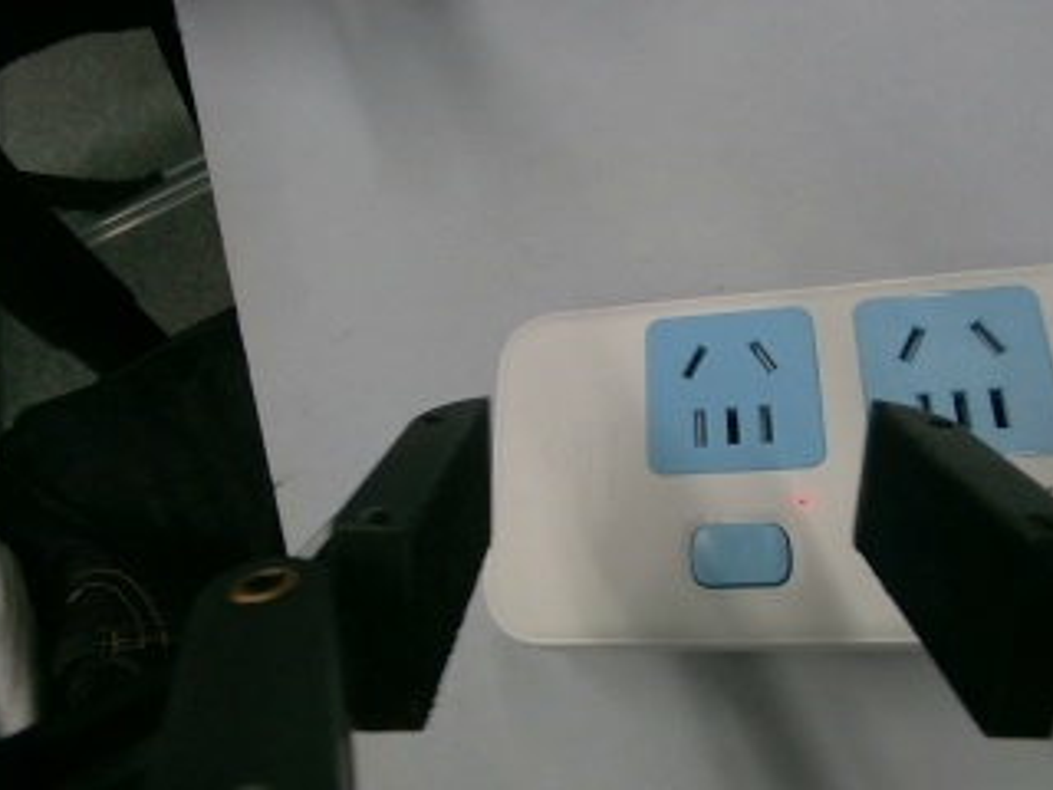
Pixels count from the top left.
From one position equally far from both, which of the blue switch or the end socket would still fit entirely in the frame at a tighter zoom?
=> the blue switch
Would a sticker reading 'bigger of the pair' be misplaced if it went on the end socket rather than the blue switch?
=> no
